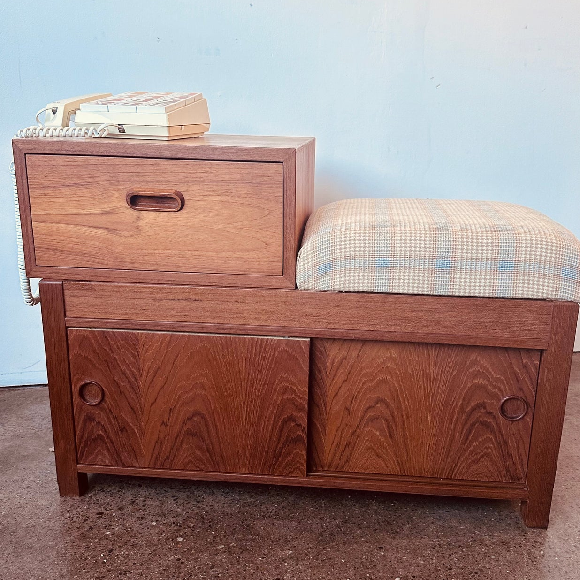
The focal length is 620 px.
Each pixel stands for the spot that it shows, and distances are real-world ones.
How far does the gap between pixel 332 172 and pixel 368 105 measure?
0.19 m

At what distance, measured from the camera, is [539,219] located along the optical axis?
104 centimetres

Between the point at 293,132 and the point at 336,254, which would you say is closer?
the point at 336,254

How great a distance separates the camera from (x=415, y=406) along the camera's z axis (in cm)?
107

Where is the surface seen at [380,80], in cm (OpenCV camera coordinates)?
(22, -51, 151)

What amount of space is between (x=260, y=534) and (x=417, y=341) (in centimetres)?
43

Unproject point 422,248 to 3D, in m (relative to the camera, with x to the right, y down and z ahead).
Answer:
(0.21, -0.07, 0.98)

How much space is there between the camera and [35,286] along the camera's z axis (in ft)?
5.50

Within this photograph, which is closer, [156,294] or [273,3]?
[156,294]

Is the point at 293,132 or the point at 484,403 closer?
the point at 484,403

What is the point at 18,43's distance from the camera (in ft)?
4.80

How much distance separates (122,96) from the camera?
119cm

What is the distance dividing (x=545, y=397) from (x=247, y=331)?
0.51 metres

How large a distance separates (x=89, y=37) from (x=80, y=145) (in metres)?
0.61

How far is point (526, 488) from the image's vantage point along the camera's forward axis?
108 centimetres

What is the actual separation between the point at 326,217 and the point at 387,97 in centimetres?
58

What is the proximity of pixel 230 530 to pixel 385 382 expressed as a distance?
1.23 feet

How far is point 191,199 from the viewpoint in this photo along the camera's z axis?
1.02m

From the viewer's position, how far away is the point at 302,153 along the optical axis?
1.05 metres

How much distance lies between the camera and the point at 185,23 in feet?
4.82

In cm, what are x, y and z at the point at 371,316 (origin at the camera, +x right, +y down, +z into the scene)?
(13, 4, 102)
